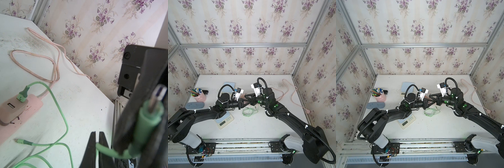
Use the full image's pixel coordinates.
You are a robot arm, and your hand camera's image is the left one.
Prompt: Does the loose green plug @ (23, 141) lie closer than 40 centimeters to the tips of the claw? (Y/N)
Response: Y.

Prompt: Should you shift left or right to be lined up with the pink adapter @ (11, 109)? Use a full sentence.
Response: Measured against the claw, the pink adapter @ (11, 109) lies left.

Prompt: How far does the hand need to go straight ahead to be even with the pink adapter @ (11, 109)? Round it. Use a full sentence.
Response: The axial distance from the jaws to the pink adapter @ (11, 109) is 7 centimeters.

